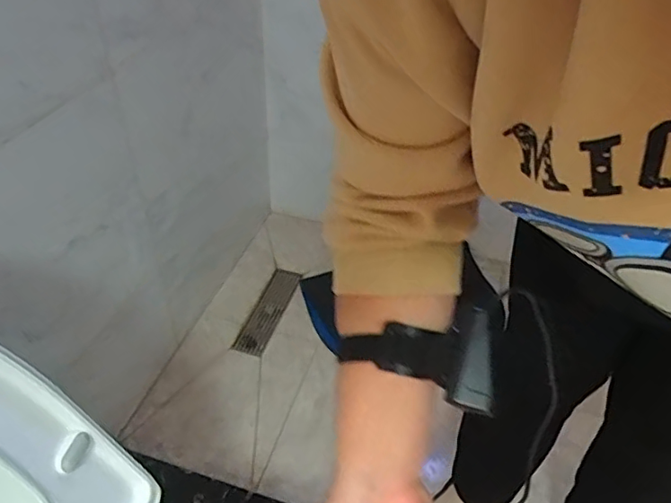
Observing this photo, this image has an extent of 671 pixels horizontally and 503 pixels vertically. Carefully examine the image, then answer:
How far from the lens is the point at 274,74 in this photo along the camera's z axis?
4.587ft

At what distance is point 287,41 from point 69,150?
2.548 ft

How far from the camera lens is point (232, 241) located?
4.605ft

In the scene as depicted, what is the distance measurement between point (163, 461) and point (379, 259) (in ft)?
2.752

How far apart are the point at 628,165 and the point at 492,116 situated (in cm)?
6.5

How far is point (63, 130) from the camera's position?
2.479ft

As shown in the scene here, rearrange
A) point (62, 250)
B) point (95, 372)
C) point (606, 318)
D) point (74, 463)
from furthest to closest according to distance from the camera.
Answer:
point (95, 372) → point (62, 250) → point (606, 318) → point (74, 463)

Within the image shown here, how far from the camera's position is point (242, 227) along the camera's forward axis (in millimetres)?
1435

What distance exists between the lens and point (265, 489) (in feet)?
3.262

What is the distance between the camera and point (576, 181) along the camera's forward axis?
0.241 meters

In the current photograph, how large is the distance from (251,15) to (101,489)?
1054 millimetres

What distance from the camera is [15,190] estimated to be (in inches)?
27.62

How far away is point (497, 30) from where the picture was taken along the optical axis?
0.702 ft

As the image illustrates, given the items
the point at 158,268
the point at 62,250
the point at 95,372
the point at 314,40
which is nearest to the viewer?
the point at 62,250

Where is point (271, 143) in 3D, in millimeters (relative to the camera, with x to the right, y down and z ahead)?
(-171, -289, 1458)

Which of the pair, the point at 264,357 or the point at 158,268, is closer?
the point at 158,268

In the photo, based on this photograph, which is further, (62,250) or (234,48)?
(234,48)

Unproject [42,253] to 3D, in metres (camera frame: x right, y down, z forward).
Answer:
(-0.419, 0.003, 0.774)

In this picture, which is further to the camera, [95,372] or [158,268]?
[158,268]

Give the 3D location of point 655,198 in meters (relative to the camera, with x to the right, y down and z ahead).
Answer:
(0.138, -0.023, 0.238)

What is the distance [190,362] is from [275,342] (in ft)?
0.646

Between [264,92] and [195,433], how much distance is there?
2.727 feet

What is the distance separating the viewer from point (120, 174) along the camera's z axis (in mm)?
931
